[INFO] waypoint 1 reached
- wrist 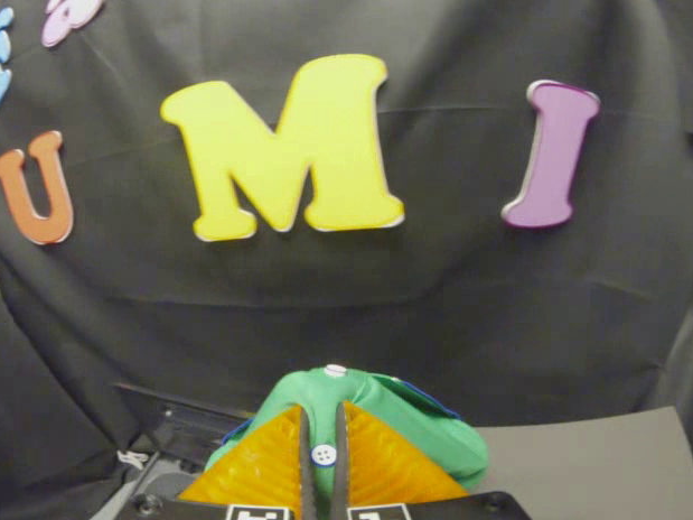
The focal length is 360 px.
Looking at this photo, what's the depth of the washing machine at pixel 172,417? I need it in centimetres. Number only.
41.0
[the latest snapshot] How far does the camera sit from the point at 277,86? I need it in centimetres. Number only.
45.6
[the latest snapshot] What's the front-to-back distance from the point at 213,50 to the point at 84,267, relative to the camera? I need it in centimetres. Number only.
27.1
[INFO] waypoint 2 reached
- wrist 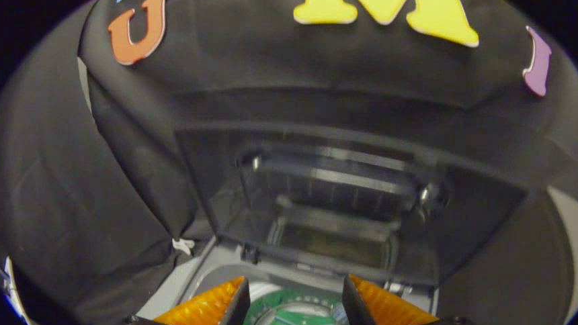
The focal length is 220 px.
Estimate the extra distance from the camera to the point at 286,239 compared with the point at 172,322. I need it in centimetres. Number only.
19.8
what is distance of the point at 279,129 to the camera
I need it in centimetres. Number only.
17.3
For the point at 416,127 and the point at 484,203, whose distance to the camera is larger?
point at 416,127
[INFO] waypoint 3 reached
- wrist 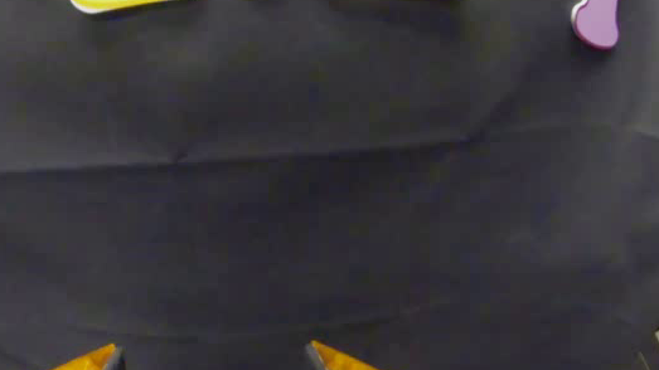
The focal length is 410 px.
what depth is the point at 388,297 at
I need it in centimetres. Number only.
52.3
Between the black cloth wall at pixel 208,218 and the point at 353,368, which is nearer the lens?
point at 353,368
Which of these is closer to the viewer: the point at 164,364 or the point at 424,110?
point at 424,110
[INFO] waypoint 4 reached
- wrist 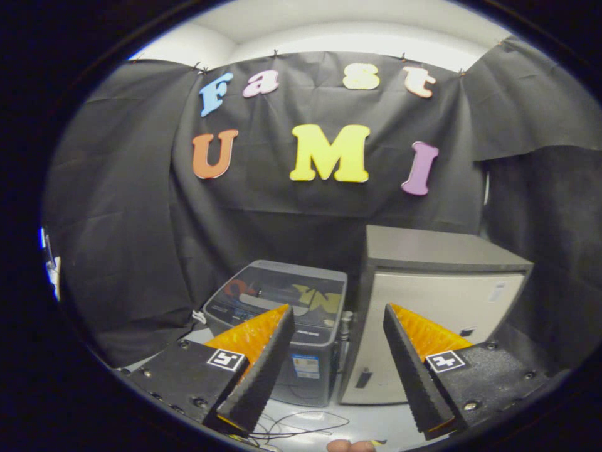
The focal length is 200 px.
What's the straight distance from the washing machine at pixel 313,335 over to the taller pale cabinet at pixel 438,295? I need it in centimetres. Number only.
30.7
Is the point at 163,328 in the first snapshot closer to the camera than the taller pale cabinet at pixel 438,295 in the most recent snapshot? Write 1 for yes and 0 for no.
0
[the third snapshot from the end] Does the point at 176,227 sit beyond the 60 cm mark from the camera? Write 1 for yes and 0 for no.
1
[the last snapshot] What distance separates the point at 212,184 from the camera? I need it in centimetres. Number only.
105.2
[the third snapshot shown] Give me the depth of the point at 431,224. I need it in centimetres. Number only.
46.6
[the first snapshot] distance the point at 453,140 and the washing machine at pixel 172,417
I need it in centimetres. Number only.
59.2
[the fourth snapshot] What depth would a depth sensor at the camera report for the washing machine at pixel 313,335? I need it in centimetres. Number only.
42.1
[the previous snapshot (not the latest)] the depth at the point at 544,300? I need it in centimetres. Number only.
60.1
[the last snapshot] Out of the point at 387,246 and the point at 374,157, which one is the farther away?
point at 374,157
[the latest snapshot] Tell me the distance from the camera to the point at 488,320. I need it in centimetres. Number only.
24.9
